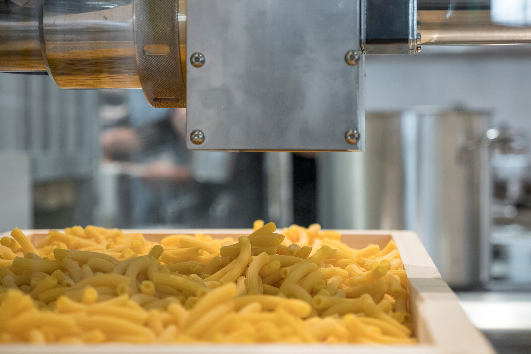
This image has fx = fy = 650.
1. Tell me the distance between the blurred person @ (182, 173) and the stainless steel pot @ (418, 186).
around 84.8 centimeters
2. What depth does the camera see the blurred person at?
around 216.5 centimeters
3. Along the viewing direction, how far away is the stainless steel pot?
around 163.4 centimeters
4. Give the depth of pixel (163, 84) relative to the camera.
around 97.6 centimeters
